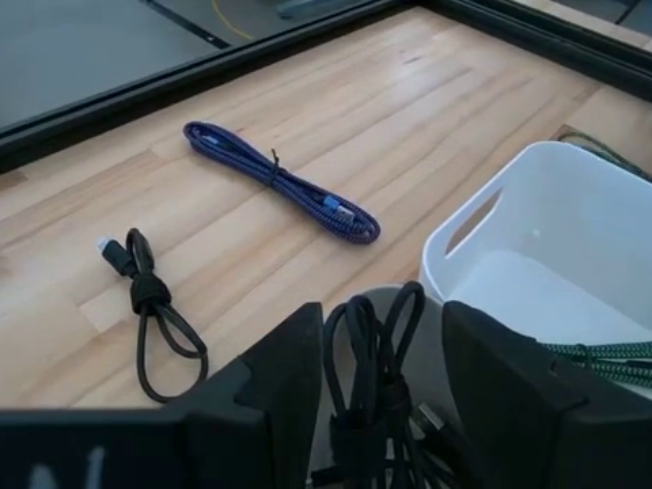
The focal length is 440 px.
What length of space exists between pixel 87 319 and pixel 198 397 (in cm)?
20.6

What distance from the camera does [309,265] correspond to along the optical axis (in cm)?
27.0

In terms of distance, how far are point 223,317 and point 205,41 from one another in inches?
91.94

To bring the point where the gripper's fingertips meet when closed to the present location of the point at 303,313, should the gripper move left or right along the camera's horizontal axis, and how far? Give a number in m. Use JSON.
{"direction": "left", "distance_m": 0.020}

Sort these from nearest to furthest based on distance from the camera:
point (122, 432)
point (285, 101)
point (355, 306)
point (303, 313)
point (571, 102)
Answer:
1. point (122, 432)
2. point (303, 313)
3. point (355, 306)
4. point (285, 101)
5. point (571, 102)

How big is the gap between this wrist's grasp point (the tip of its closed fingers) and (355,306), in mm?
44

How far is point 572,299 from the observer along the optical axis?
26.0 centimetres

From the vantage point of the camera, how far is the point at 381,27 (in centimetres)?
50.4

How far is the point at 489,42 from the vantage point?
0.502 meters

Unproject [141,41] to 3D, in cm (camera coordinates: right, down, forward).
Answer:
(-90.8, -100.4, 221.1)

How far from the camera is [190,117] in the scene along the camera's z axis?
14.28 inches

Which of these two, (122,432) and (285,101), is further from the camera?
(285,101)

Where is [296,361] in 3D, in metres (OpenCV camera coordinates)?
(-0.005, 0.020, 0.074)

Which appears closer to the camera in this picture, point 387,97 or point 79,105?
point 79,105

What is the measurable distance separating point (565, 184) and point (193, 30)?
247.0 cm

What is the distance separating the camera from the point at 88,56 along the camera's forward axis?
2.076 m

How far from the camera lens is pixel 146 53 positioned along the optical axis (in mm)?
2136

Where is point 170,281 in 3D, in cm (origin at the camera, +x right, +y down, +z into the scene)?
(-8.9, 2.1, 25.5)

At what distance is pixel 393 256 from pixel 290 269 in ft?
0.216

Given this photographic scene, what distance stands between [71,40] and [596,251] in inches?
100.96

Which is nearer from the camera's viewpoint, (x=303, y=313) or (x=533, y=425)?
(x=533, y=425)

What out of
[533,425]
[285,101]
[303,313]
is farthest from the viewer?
[285,101]

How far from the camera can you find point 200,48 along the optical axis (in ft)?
7.228

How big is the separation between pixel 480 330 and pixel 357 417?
7.8 cm

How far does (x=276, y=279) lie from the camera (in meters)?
0.261

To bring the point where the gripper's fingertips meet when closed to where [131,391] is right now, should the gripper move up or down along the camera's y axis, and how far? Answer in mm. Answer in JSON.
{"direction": "down", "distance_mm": 50}

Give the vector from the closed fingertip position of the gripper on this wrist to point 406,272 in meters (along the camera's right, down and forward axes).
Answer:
(0.035, -0.003, 0.161)
